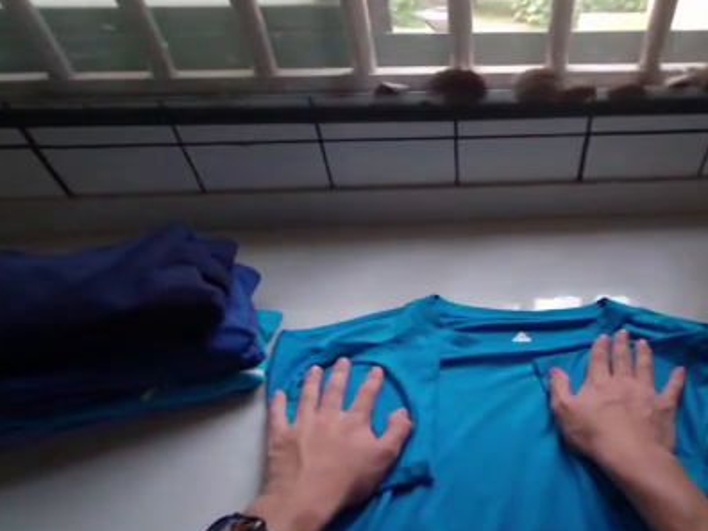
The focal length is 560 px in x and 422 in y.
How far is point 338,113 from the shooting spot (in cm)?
62.9

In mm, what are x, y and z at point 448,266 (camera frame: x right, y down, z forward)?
(110, 2, 649)

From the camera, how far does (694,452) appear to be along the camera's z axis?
357 millimetres

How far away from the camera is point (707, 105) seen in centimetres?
56.7

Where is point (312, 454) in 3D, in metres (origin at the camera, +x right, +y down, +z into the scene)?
(-0.028, 0.174, 0.394)

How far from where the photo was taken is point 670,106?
577 millimetres

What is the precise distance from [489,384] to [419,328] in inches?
4.08

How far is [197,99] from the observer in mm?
651

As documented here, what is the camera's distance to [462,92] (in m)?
0.594

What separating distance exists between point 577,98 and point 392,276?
0.326 metres

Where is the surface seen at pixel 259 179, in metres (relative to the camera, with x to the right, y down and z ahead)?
(-0.102, -0.129, 0.703)

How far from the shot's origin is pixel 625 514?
1.089ft

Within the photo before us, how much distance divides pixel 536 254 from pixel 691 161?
0.246 meters

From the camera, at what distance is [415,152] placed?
0.652m

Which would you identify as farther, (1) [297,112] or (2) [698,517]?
(1) [297,112]

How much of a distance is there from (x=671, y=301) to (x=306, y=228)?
434 mm

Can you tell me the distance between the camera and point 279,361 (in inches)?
20.30

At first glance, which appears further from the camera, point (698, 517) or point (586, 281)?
point (586, 281)

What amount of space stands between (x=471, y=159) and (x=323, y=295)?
0.267 m

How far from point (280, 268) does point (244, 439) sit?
0.280m
